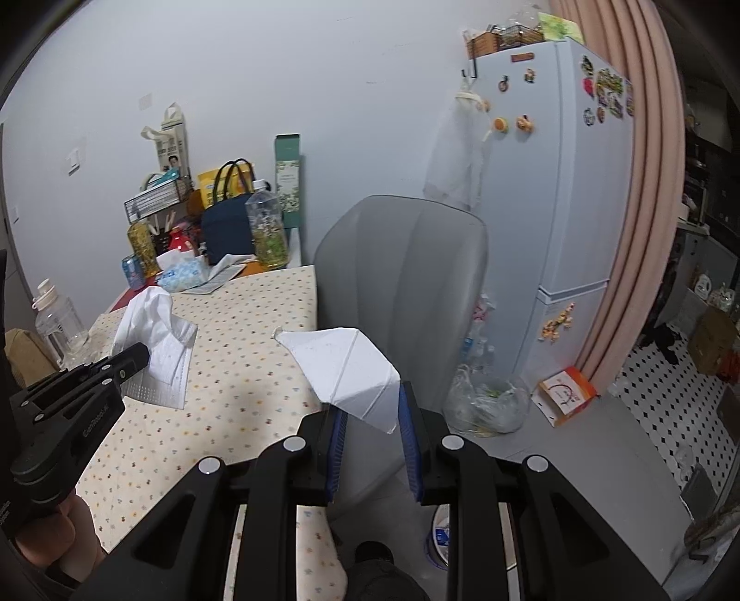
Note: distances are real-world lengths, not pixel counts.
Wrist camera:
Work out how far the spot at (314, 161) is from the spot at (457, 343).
They're about 0.879 meters apart.

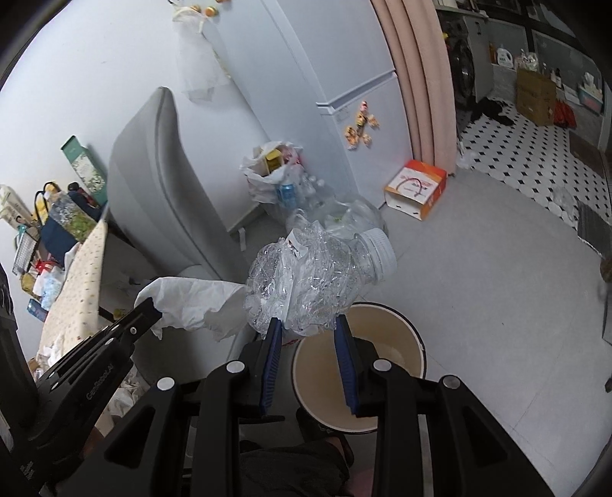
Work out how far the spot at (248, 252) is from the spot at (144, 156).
They're about 0.873 meters apart.

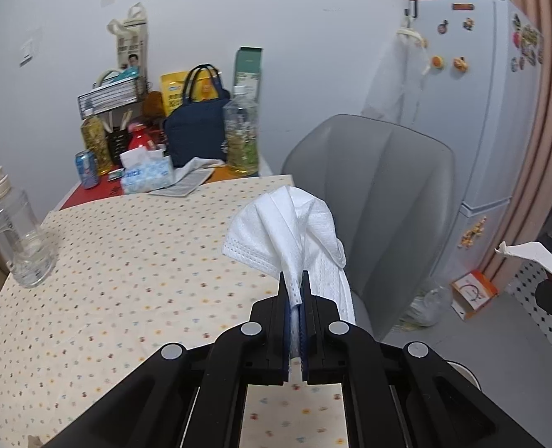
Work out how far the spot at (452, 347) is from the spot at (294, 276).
They're about 1.267 meters apart.

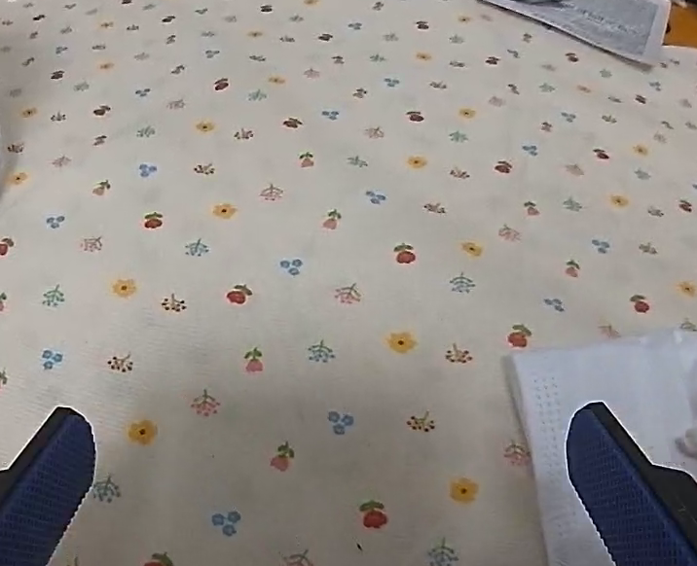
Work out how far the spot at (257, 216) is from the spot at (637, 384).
They're about 0.140 meters apart.

